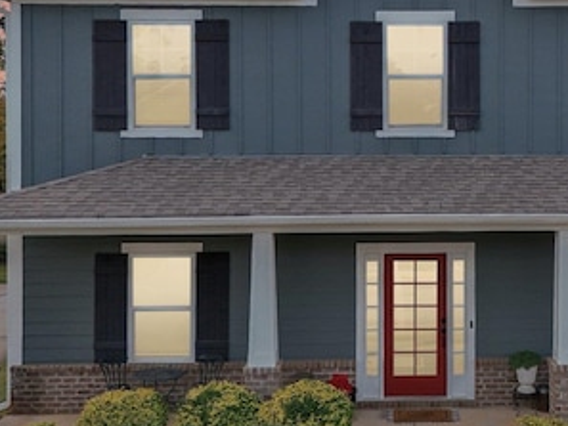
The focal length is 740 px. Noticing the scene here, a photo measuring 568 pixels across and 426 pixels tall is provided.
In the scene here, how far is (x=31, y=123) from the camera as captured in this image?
491 inches

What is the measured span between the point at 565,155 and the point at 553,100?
91 cm

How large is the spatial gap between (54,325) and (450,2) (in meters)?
7.91

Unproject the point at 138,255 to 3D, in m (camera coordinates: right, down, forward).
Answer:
(-2.15, 0.62, 11.92)

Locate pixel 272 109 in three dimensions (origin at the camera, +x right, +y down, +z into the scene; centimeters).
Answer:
(-16, -165, 1192)

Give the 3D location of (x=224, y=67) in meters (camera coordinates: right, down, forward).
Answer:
(-0.91, -2.32, 11.97)

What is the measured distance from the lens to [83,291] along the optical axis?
12.1m

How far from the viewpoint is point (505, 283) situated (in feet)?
36.7

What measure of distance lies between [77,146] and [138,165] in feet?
3.73

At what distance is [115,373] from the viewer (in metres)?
11.9

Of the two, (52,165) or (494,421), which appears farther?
(52,165)

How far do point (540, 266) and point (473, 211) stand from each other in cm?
233

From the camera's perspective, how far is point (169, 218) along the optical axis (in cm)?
1000

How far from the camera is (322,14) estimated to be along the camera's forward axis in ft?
38.3

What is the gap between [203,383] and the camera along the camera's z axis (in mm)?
11735

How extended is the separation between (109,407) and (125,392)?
1.00 feet

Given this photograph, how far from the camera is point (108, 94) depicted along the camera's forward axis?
12.3 meters

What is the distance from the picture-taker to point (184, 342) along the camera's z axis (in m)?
11.9

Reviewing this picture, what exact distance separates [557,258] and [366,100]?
3.94 m
